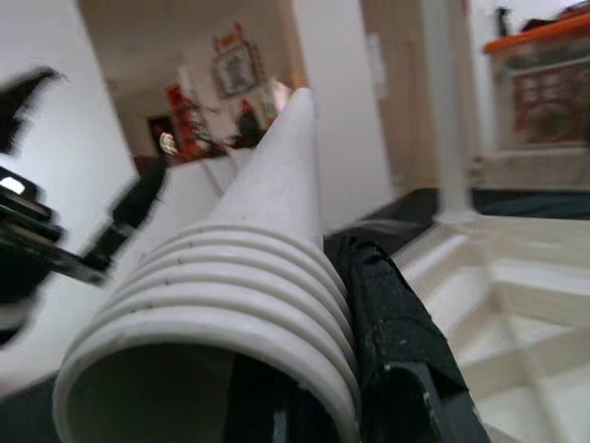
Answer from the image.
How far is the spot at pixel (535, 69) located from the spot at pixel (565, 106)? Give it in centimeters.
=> approximately 11.1 cm
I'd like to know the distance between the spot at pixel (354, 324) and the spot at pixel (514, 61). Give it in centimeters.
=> approximately 102.7 cm
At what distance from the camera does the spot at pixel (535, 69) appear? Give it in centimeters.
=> approximately 87.8 cm
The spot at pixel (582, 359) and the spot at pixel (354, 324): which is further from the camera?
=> the spot at pixel (582, 359)
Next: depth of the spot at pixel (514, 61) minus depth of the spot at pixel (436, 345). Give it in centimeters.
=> approximately 81.4 cm
